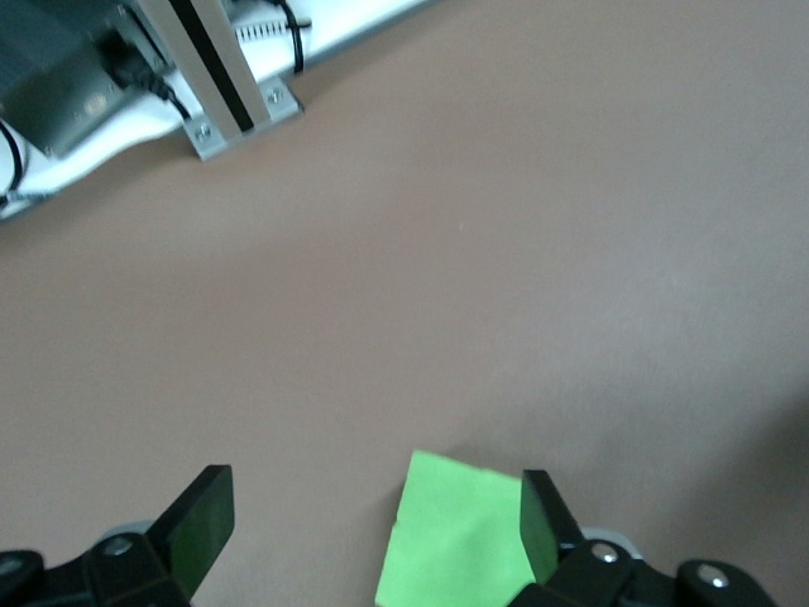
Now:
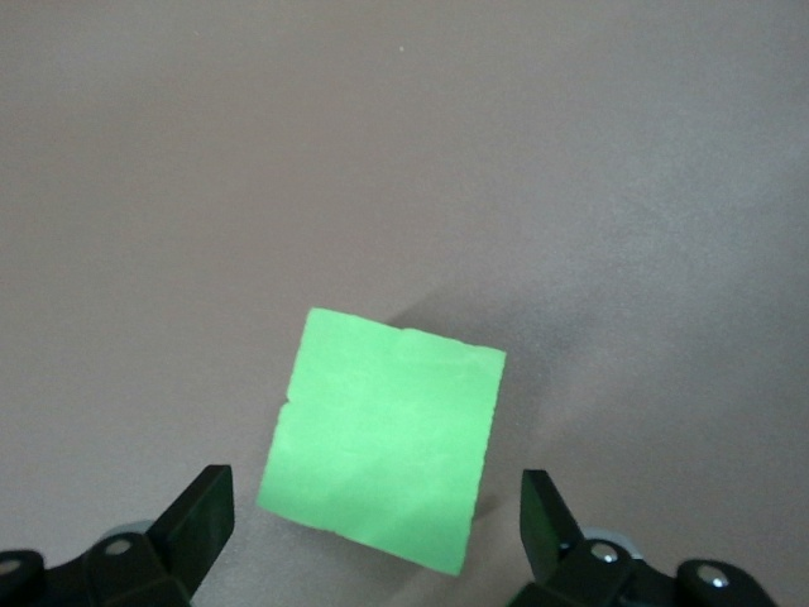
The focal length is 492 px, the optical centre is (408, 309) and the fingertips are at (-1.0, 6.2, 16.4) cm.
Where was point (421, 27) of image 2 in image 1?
[476, 208]
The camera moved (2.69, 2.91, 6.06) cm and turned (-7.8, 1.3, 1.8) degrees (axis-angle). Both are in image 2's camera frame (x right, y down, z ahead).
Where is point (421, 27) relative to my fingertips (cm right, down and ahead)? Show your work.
Match in image 1: (476, 208)
Lens distortion: small
Without the rotation = (476, 208) rotated by (7.8, -1.3, -1.8) degrees = (463, 134)
Parallax in y = 134 − 27 = 107 px
Pixels from centre = 134 − 309 = -175 px
Depth = (focal length × move down − pixels from centre × move ahead) / parallax = (492 × 2.91 − (-175) × 6.06) / 107 = (1431.72 − (-1060.5)) / 107 = 2492.22 / 107 = 23.3 cm
Right of the camera = (x − centre x) × depth / focal length = (421 − 408) × 23.3 / 492 = 0.6 cm
Down from the camera = (y − centre y) × depth / focal length = (27 − 309) × 23.3 / 492 = -13.4 cm
Offset = (right, down, depth) − fingertips = (0.6, -13.4, 23.3) − (-1.0, 6.2, 16.4) = (1.6, -19.6, 6.9) cm
If I closed now, would that point be between the fingertips? no
